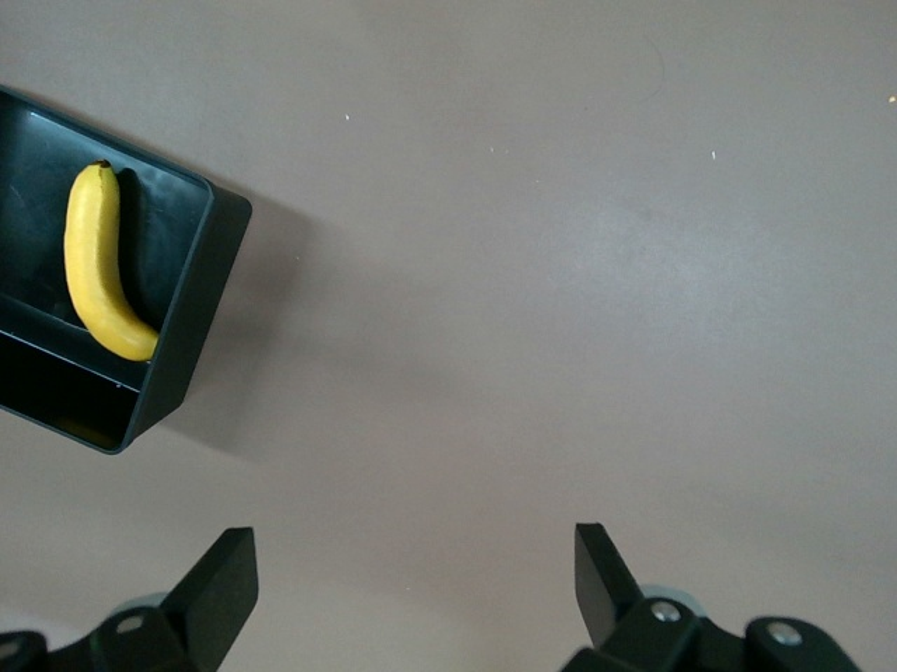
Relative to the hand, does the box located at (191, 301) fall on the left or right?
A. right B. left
B
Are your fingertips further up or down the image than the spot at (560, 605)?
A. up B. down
A
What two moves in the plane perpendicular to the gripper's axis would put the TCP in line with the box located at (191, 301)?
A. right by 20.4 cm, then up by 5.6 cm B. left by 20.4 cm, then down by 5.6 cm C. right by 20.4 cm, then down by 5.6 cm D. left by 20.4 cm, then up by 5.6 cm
D
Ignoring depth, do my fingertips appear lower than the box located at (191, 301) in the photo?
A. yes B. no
A
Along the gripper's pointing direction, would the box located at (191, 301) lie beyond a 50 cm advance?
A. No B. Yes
A
